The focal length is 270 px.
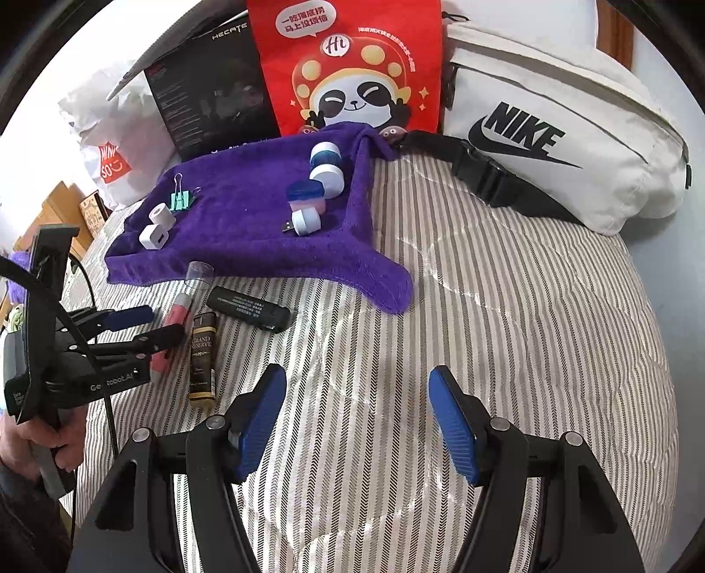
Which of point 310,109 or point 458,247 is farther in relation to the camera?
point 310,109

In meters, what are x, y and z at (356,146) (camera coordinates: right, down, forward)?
(-0.002, -0.181, 0.284)

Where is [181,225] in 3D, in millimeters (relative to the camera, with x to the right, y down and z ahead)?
(-230, -97, 289)

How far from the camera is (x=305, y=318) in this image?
201 mm

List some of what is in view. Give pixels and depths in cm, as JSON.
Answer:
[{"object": "striped quilt", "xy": [507, 353], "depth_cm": 16.8}]

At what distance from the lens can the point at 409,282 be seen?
18.7cm

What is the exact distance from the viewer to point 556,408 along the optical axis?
0.139m

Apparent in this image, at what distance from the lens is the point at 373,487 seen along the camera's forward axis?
0.132m

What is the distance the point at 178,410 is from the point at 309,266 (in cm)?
16.0

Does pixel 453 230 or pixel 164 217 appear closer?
pixel 453 230

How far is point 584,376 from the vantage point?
0.147 meters

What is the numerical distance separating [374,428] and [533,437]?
0.104 m

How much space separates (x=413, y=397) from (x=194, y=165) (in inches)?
17.19

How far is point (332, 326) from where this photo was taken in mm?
195

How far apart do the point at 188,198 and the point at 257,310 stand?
0.237 metres

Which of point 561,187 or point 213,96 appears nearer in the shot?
point 561,187

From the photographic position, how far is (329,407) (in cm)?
16.3

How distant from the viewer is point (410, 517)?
0.118m
